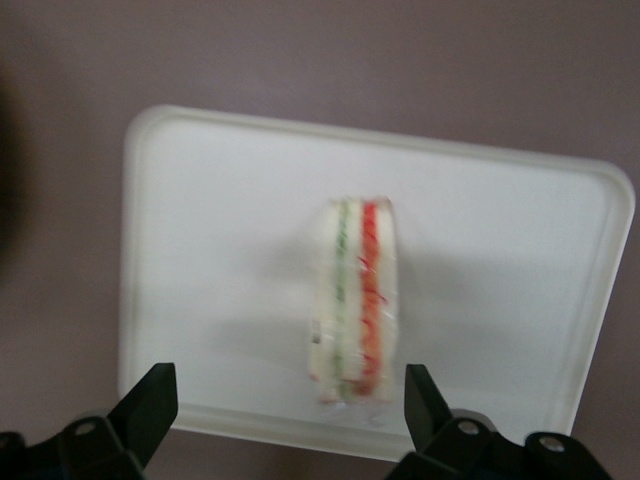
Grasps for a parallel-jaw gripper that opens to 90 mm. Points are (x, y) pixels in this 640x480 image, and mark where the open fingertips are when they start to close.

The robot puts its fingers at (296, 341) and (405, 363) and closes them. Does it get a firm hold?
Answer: Yes

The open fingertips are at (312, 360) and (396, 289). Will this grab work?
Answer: No

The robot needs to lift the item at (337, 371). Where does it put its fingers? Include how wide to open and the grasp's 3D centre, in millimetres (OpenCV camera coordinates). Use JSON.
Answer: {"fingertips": [[299, 317], [409, 329]], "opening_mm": 87, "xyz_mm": [25, 62, 308]}

